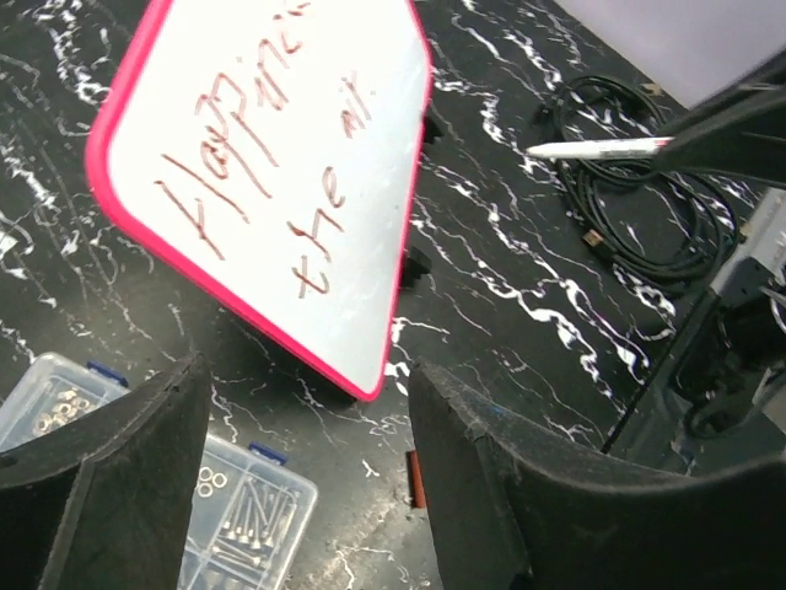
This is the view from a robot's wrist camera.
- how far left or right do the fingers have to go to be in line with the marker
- That's 16.2cm right.
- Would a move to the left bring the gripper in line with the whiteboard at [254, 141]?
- Yes.
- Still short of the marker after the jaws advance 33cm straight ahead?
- No.
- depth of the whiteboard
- Its depth is about 25.8cm.
